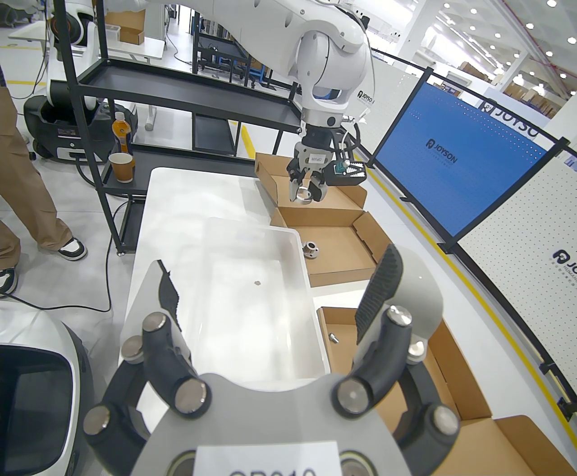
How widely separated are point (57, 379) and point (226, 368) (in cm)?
46.4

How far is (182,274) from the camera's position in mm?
422

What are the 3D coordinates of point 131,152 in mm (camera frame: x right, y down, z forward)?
(-590, -330, 872)

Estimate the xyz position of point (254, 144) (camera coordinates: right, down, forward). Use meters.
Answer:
(-0.205, -0.787, 1.925)

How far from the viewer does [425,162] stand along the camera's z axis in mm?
2050

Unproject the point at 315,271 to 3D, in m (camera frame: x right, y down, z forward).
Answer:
(0.091, 0.093, 0.530)

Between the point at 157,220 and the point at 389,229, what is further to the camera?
the point at 389,229

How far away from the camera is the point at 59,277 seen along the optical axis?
2.747 feet

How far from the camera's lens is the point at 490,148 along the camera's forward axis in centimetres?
155.3

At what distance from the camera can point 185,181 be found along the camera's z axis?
60.2 cm

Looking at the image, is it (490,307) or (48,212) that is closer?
(48,212)

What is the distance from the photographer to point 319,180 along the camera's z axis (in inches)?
17.83

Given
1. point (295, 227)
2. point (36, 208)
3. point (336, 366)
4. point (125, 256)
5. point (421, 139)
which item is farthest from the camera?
point (421, 139)

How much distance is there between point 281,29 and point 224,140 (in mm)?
1477

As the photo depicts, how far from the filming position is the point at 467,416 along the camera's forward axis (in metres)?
0.377

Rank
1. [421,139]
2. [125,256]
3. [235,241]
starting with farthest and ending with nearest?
[421,139] > [125,256] > [235,241]

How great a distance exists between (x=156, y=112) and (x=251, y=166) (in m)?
1.323

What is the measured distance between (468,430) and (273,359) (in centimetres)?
33.6

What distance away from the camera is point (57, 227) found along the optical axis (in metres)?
0.821

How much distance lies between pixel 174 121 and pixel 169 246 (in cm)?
175.6

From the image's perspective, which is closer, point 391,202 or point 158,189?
point 158,189

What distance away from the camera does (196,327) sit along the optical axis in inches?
14.52

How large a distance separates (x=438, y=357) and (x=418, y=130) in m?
2.367
